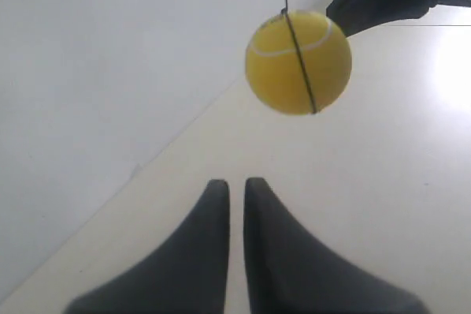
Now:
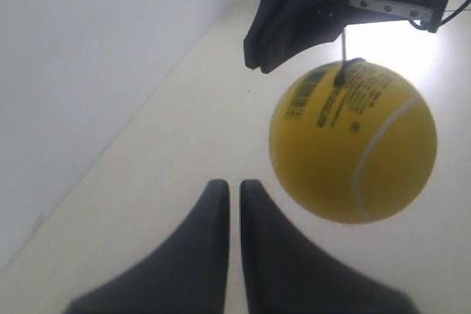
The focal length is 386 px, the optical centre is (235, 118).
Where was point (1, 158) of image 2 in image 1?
[114, 117]
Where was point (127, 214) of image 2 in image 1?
[201, 176]
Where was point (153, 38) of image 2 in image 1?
[242, 30]
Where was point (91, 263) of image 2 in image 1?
[169, 208]
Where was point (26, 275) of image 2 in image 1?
[121, 209]
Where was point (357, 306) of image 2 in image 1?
on the gripper
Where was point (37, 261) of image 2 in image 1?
[130, 200]
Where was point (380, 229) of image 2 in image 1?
[417, 223]
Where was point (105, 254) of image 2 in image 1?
[180, 203]
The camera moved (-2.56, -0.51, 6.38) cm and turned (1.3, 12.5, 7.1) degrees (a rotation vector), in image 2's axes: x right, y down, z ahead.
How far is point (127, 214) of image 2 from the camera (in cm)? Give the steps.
Match in image 1: (201, 176)
Lens distortion: small
Corrected for the turn = (201, 176) rotated by (-1.3, -12.5, -7.1) degrees = (121, 197)
Shift in y = 197 - 214 = -17 px
Pixels from centre = 197 - 118 = 79 px
Depth = (focal length * move down - pixels from centre * move ahead) / shift = (386 * (-0.51) - 79 * 6.38) / (-17) = (-196.86 - 504.02) / (-17) = -700.88 / (-17) = 41.2 cm
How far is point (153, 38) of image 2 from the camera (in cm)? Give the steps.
Match in image 1: (242, 30)
Lens distortion: small
Corrected for the turn = (242, 30) rotated by (-1.3, -12.5, -7.1) degrees = (146, 42)
Shift in x = 146 - 153 = -7 px, too small to triangulate
Estimated depth ~ 62.1 cm
